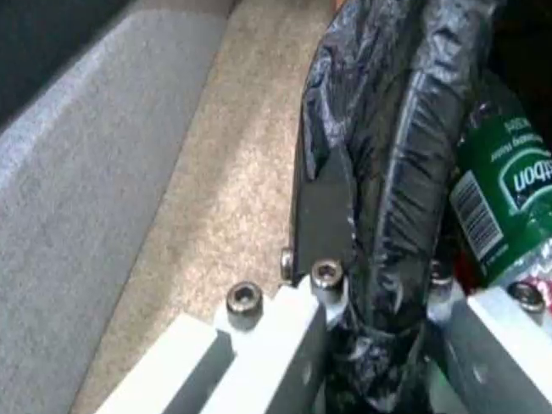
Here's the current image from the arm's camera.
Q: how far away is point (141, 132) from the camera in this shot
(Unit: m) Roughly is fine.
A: Approx. 0.46 m.
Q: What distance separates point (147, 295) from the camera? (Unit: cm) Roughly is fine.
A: Approx. 44 cm.
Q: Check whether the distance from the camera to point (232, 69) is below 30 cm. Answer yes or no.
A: No.
